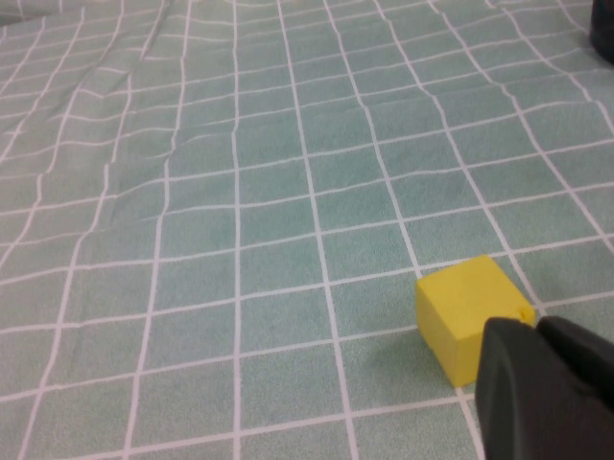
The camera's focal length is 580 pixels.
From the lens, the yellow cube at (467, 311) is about 23 centimeters away.
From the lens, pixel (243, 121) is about 44 centimeters away.
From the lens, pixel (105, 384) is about 28 centimeters away.
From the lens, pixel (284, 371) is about 27 centimeters away.
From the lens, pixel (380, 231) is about 33 centimeters away.
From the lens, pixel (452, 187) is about 35 centimeters away.
